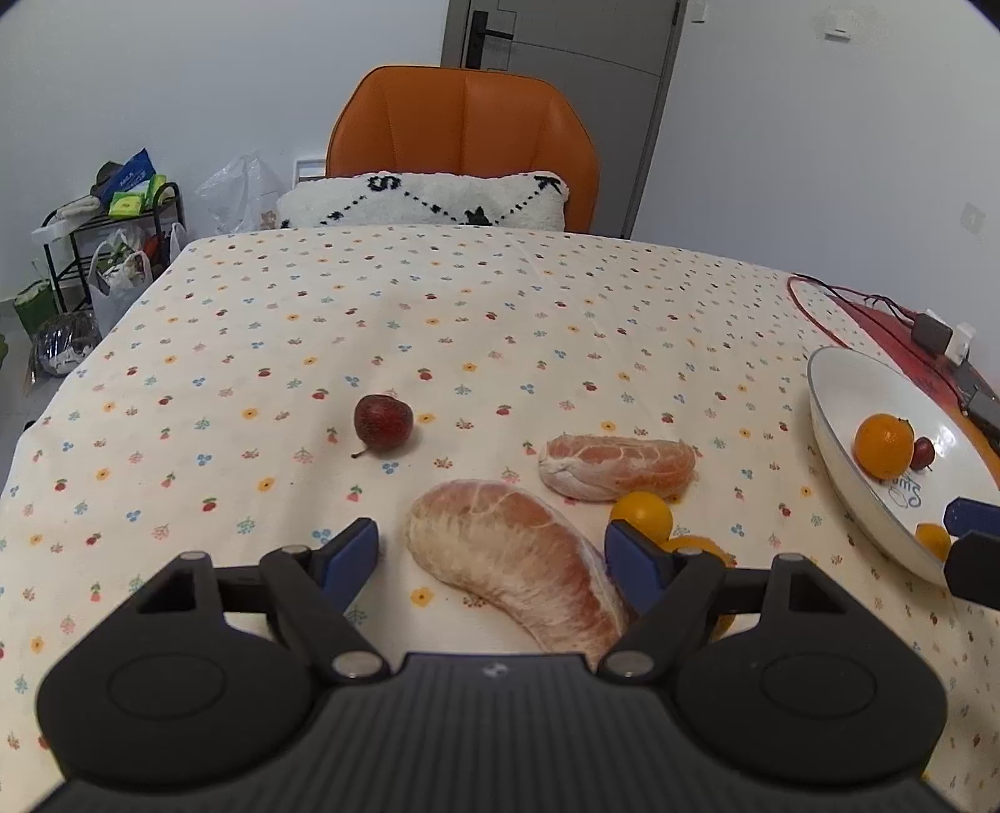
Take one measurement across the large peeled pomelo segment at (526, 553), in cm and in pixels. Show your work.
Physical size ≈ 3.8 cm
Edges: (493, 605), (555, 510)
Size in the image = sqrt((555 - 493)^2 + (605 - 510)^2) = 113 px
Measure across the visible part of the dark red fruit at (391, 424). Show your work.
Physical size ≈ 2.6 cm
Edges: (354, 424), (414, 424)
Size in the image = 414 - 354 = 60 px
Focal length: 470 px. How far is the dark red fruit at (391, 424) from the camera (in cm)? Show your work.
Depth = focal length * physical size / size in the image = 470 * 2.6 / 60 = 20.4 cm
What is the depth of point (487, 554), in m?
0.146
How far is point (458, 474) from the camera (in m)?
0.195
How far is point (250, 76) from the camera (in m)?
1.162
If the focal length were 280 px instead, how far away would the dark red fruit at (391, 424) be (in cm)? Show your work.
Depth = focal length * physical size / size in the image = 280 * 2.6 / 60 = 12.1 cm
